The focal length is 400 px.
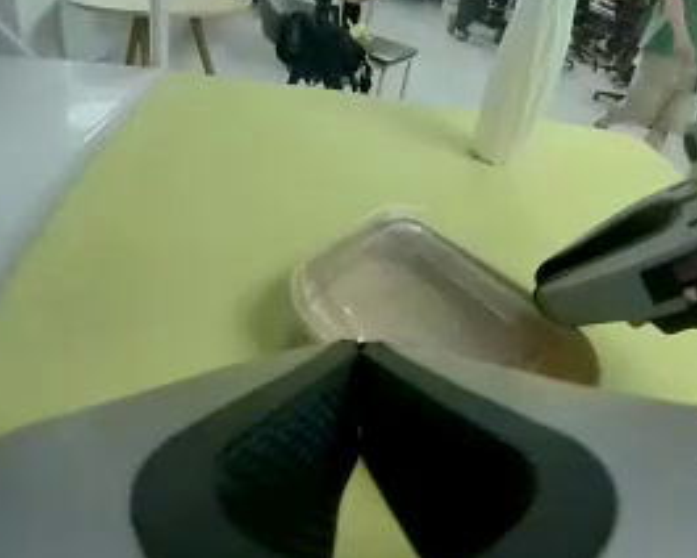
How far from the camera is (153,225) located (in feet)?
0.959

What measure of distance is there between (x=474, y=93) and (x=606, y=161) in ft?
8.316

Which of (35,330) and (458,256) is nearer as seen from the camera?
(35,330)

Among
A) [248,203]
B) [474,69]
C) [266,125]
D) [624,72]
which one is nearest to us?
[248,203]

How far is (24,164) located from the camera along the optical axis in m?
0.495

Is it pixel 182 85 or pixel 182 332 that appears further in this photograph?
pixel 182 85

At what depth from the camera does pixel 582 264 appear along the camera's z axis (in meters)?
0.242

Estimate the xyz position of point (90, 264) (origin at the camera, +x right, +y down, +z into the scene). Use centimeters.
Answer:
(-18.1, -0.1, 25.7)

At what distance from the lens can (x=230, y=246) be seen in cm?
29.8

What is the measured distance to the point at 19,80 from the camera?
2.121ft

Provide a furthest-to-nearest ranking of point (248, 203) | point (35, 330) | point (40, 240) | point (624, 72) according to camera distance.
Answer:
point (624, 72), point (248, 203), point (40, 240), point (35, 330)

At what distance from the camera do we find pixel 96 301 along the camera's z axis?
0.794 ft

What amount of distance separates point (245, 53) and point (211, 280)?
2783 millimetres

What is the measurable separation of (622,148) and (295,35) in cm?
111.3

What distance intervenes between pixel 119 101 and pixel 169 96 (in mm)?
352

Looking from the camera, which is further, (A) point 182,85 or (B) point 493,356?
(A) point 182,85

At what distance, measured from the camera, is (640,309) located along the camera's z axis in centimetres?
18.1

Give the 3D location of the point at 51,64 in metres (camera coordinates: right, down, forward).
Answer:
(-0.722, -0.462, 0.714)

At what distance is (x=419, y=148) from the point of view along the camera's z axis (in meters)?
0.443

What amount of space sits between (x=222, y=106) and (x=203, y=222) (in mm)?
203

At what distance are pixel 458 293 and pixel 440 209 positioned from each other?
0.116 metres

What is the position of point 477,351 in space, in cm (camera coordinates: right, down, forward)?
(8.4, 5.0, 26.6)

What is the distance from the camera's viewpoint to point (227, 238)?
302 mm
